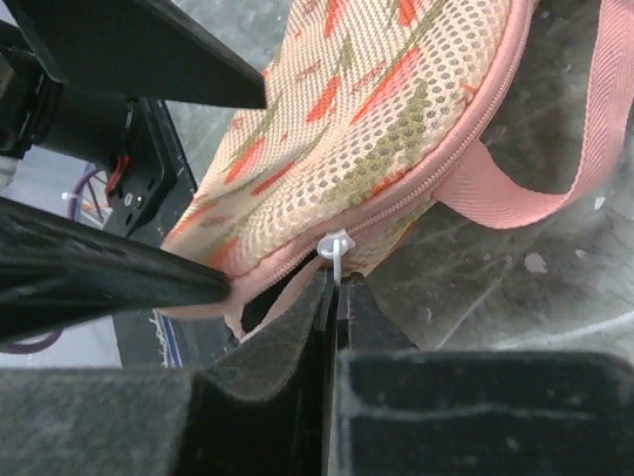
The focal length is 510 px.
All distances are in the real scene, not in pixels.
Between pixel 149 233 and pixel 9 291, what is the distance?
24.7 cm

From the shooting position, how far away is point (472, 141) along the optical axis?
128 mm

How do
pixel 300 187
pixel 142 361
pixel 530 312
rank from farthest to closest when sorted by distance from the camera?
pixel 142 361, pixel 530 312, pixel 300 187

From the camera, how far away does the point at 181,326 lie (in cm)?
31.7

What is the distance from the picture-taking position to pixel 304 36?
236 millimetres

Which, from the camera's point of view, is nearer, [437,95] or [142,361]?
[437,95]

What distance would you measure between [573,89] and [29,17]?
17.9cm

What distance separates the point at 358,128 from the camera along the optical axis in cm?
14.6

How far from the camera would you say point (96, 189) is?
1.529 feet

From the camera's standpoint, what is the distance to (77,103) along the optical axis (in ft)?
1.270

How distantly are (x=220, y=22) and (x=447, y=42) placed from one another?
0.920ft

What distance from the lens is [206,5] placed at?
0.399 metres

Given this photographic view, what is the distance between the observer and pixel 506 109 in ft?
0.620

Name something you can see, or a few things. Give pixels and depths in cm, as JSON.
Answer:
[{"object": "pink strap", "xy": [605, 94], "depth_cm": 15.5}]

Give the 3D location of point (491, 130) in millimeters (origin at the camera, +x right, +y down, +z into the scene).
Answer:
(68, -42, 193)

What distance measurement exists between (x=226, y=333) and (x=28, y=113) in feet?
0.723

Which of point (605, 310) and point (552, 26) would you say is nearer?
point (605, 310)

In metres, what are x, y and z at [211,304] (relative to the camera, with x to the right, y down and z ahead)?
(-0.029, 0.018, 0.146)
